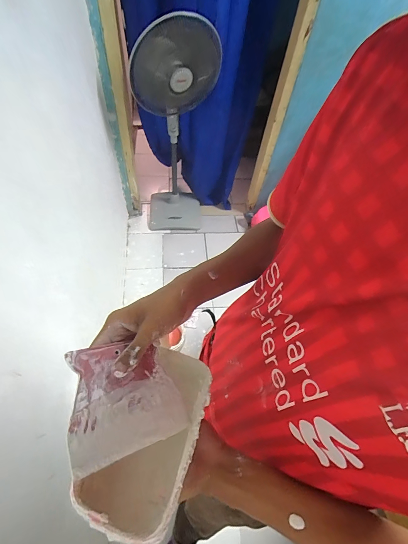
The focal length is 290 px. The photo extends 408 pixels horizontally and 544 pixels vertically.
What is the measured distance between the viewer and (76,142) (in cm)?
135.7

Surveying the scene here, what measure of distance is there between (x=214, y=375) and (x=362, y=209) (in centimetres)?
35.4

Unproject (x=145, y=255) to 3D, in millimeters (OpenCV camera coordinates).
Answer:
(-384, -109, 1869)

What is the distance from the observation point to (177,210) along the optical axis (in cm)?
203.1

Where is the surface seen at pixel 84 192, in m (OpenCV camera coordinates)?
(-0.682, -0.455, 1.609)

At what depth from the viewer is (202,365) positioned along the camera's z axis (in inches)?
14.61

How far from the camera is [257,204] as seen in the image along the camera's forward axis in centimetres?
208.7

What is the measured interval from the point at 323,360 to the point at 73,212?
5.618 feet

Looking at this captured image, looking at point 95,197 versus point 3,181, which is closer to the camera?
point 3,181

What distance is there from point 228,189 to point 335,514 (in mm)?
2117

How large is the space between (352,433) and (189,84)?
5.031 feet

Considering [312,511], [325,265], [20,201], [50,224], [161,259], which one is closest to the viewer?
[325,265]

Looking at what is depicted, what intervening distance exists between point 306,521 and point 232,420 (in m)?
0.129

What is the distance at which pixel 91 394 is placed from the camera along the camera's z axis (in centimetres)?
26.9

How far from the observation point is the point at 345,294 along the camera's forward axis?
22.2 cm

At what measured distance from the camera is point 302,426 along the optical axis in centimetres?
26.6

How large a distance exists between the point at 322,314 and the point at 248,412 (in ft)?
0.592

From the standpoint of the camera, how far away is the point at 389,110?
20.9 cm

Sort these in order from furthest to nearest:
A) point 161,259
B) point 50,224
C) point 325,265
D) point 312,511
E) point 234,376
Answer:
point 161,259 > point 50,224 > point 234,376 > point 312,511 > point 325,265

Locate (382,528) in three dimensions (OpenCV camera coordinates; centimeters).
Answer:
(18.0, 25.8, 29.8)

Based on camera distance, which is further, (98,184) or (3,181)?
(98,184)

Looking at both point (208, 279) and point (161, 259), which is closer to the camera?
point (208, 279)

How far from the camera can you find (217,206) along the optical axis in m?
2.210
